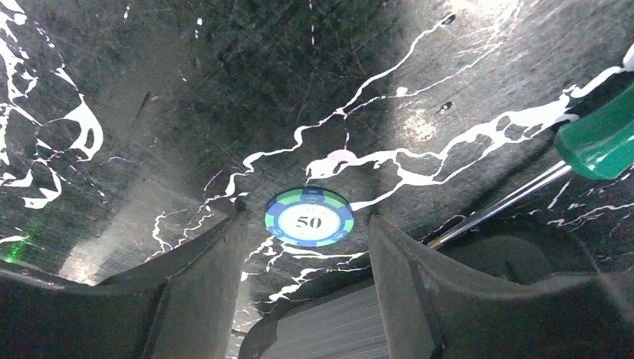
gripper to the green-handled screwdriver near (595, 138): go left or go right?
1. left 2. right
2

